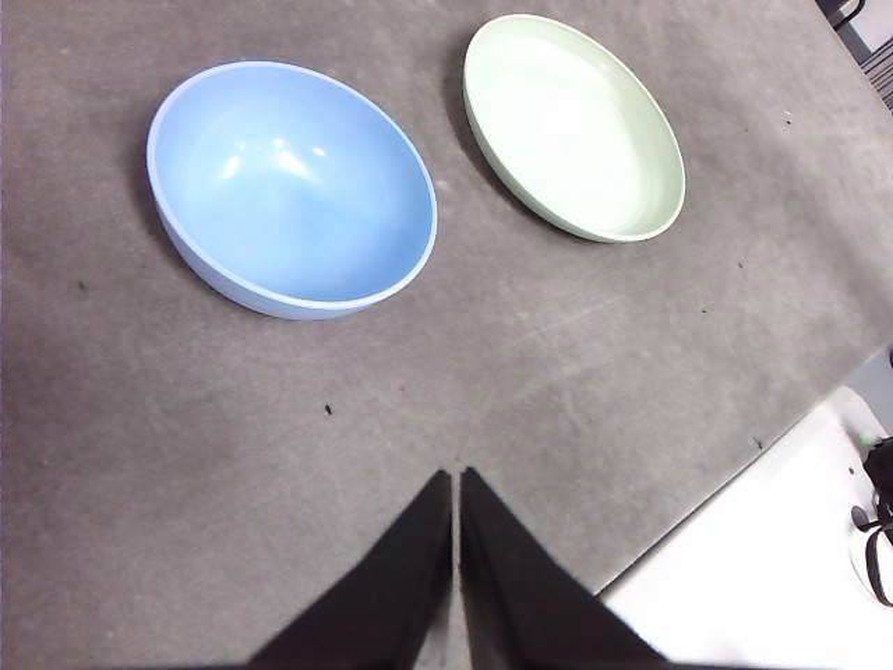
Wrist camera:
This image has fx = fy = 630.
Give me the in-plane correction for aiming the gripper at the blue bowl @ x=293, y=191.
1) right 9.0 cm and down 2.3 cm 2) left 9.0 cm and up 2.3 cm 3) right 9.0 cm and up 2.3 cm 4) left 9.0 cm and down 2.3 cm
2) left 9.0 cm and up 2.3 cm
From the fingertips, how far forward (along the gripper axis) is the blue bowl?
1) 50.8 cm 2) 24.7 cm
2) 24.7 cm
